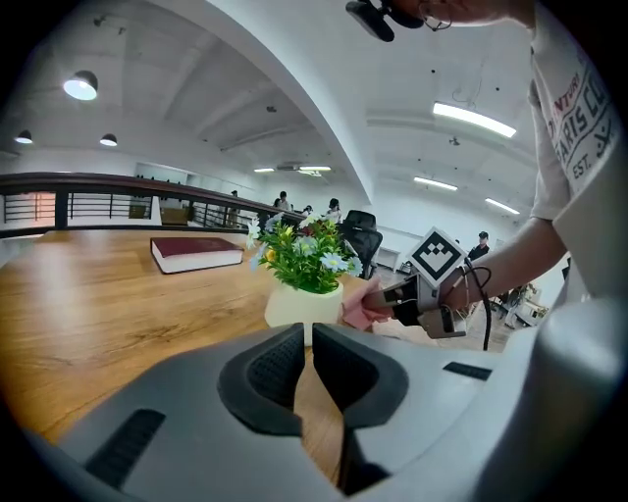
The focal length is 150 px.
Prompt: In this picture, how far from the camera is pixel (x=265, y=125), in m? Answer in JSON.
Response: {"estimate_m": 3.41}

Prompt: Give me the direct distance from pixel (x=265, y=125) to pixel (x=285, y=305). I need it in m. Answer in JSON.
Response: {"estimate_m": 5.06}

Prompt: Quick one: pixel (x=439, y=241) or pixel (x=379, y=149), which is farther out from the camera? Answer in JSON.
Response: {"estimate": "pixel (x=379, y=149)"}

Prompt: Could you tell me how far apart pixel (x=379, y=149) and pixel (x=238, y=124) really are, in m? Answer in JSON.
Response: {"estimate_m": 4.14}

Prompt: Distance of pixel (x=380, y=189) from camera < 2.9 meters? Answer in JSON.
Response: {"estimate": false}

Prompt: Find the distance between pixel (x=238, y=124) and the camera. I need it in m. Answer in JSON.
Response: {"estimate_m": 3.36}

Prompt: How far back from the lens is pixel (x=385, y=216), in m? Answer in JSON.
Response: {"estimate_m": 4.85}

